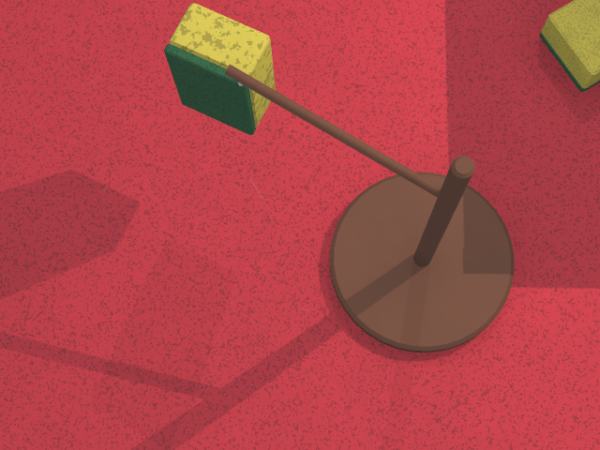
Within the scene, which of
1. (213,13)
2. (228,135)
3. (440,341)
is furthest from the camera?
(228,135)

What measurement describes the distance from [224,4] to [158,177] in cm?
15.9

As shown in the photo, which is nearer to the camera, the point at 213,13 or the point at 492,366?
the point at 213,13

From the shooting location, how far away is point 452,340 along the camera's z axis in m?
0.751

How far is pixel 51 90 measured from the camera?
823 mm

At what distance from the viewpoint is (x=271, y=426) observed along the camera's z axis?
749 mm

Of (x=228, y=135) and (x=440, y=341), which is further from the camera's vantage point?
(x=228, y=135)

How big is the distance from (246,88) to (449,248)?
0.235m

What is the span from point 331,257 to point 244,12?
0.223 meters

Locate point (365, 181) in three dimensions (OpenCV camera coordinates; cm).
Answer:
(5.1, -3.4, 79.9)

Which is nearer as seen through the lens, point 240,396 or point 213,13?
point 213,13

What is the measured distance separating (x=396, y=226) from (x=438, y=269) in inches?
1.81

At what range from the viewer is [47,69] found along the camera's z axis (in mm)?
828

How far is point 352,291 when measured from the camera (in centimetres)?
76.2

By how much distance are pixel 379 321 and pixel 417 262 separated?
52 millimetres

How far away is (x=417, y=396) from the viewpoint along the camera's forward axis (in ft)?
2.474

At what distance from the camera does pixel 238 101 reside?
25.09 inches

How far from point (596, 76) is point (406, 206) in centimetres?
18.2

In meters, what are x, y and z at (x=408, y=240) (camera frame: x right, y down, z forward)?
(0.082, 0.012, 0.772)

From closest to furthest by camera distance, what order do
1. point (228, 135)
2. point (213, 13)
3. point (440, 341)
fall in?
point (213, 13)
point (440, 341)
point (228, 135)

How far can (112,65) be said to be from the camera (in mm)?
828

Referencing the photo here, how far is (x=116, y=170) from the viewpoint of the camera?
804mm

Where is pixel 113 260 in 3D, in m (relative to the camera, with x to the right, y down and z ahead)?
(-0.144, 0.027, 0.785)
